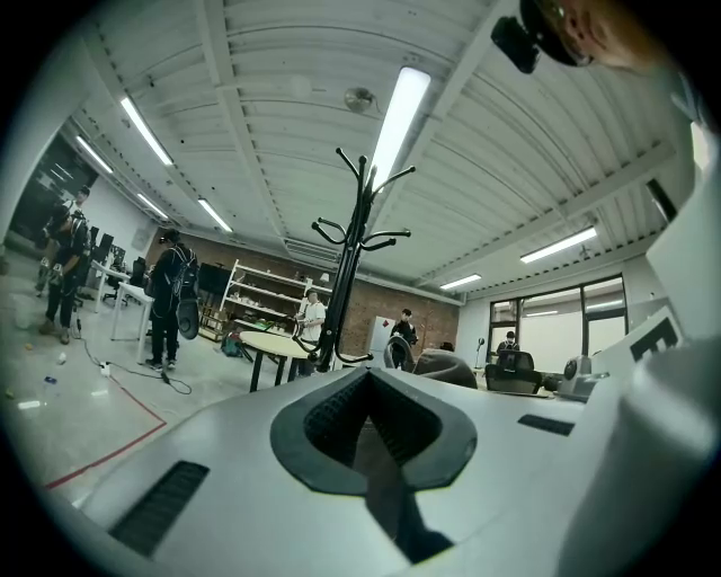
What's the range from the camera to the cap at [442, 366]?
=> 0.13 m
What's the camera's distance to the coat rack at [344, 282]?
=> 0.47 m
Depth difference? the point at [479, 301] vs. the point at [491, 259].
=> 1.48 m
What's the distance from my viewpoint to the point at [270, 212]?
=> 2.75 m
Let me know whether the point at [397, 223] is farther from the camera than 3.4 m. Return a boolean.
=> False
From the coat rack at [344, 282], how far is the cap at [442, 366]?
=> 0.37 m
